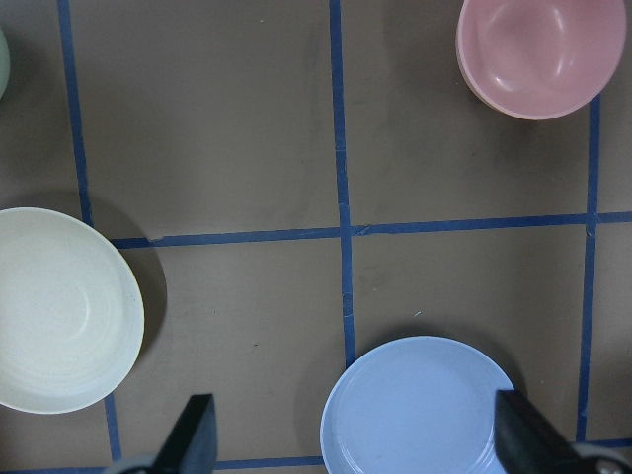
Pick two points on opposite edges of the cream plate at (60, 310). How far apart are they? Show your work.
Real size ≈ 19.0 cm
Edges: (72, 217), (72, 411)
Size in the image = 411 - 217 = 194 px
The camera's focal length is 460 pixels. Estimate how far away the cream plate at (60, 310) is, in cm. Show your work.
Distance = focal length · real size / size in the image = 460 · 19.0 / 194 = 45.1 cm
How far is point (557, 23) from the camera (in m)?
0.406
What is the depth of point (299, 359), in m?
0.462
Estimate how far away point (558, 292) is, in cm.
45.4
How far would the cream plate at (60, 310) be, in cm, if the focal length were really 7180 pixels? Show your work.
Distance = focal length · real size / size in the image = 7180 · 19.0 / 194 = 703.2 cm
